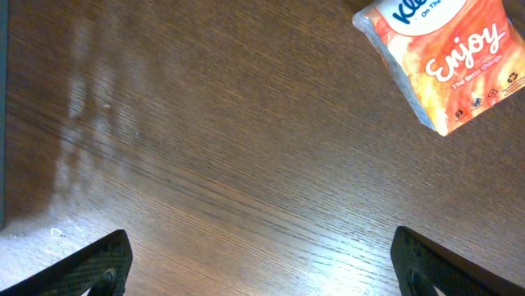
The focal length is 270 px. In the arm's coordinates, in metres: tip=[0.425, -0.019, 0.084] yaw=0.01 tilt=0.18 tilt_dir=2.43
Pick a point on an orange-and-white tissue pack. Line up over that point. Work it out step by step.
Orange-and-white tissue pack: pixel (444, 57)
Where the gripper would land: (280, 154)
Offset right in the image ~ 0.075 m
Offset up in the image ~ 0.064 m
Image right, in the arm's axes = (cos(yaw), sin(yaw)) = (cos(0.01), sin(0.01)) = (1.000, 0.010)
Image up, in the arm's axes = (-sin(yaw), cos(yaw)) = (-0.010, 1.000)
Move = offset right * image right + offset up * image up = 0.075 * (1.000, 0.010) + 0.064 * (-0.010, 1.000) = (0.074, 0.065) m
New position = tip + move = (0.425, -0.019) + (0.074, 0.065) = (0.499, 0.046) m
Distance to move = sqrt(0.074**2 + 0.065**2) = 0.098 m
Lined up before the move (within 0.02 m)? 0.098 >= 0.02, so no
